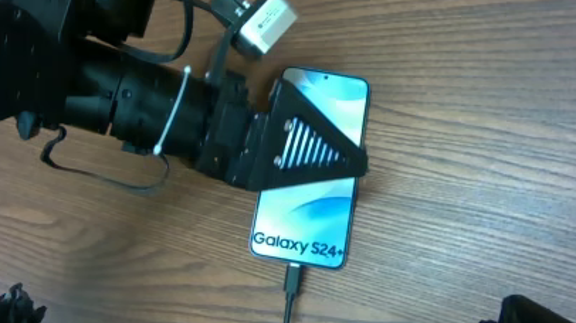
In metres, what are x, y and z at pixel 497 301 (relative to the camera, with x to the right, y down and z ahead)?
(0.145, 0.097, 0.324)

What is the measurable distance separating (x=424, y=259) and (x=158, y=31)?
1.152 feet

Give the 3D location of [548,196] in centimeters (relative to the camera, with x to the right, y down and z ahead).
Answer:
(18.3, 2.4, 32.8)

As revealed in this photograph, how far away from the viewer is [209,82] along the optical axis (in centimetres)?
29.6

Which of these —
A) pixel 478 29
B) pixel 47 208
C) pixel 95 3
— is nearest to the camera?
pixel 95 3

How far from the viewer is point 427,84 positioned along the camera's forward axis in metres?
0.38

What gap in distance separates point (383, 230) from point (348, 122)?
9.1cm

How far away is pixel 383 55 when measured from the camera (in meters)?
0.39

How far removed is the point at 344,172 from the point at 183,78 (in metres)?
0.12

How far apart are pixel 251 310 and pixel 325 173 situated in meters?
0.16

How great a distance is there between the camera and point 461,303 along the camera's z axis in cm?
33.1

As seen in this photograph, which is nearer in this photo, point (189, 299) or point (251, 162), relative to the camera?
point (251, 162)

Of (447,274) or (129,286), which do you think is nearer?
(447,274)

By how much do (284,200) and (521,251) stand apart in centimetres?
17.7

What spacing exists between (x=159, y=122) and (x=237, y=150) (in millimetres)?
51

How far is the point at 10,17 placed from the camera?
21.6 cm

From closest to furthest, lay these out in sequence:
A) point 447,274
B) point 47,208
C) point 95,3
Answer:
point 95,3
point 447,274
point 47,208

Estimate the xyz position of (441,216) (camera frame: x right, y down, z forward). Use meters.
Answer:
(0.115, 0.041, 0.349)

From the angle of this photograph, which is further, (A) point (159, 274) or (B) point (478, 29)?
(A) point (159, 274)

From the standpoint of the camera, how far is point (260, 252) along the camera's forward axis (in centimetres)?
37.5

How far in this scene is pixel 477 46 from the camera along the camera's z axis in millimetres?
368

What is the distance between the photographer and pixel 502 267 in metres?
0.33

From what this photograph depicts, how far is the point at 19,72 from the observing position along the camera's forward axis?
224mm
